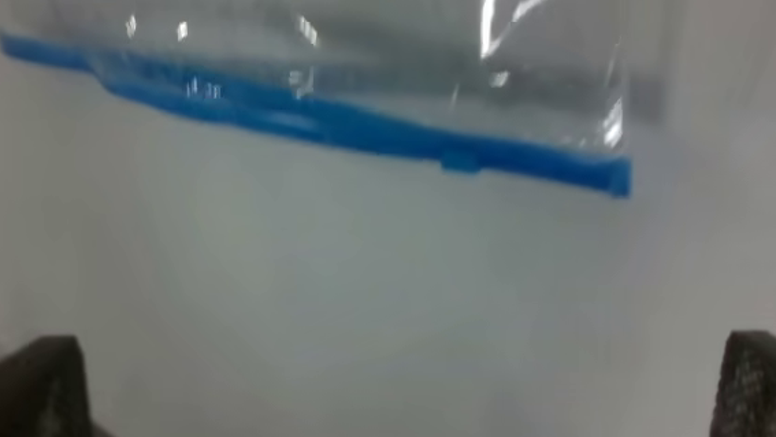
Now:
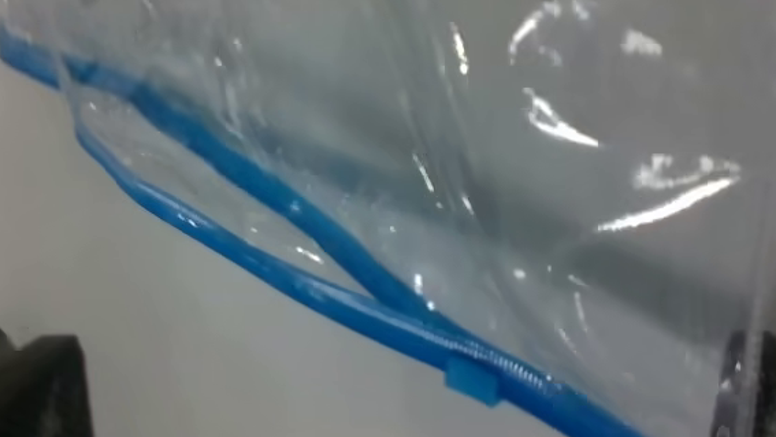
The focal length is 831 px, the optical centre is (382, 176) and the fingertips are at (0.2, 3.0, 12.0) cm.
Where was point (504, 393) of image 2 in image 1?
[481, 162]
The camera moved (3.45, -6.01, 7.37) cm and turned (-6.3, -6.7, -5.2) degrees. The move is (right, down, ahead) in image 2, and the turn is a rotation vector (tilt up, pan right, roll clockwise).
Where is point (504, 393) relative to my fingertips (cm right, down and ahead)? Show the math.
In image 1: (481, 162)
Lens distortion: small
Corrected for the turn = (481, 162) rotated by (6.3, 6.7, 5.2) degrees = (588, 83)
Shift in y = 83 - 393 = -310 px
Pixels from centre = 83 - 176 = -93 px
Depth = (focal length * move down - pixels from centre * move ahead) / shift = (831 * (-6.01) - (-93) * 7.37) / (-310) = (-4994.31 - (-685.41)) / (-310) = -4308.9 / (-310) = 13.9 cm
Right of the camera = (x - centre x) * depth / focal length = (504 - 382) * 13.9 / 831 = 2.0 cm
Down from the camera = (y - centre y) * depth / focal length = (393 - 176) * 13.9 / 831 = 3.6 cm
From the fingertips = (right, down, depth) - fingertips = (2.0, 3.6, 13.9) - (0.2, 3.0, 12.0) = (1.8, 0.6, 1.9) cm
Between the fingers? maybe
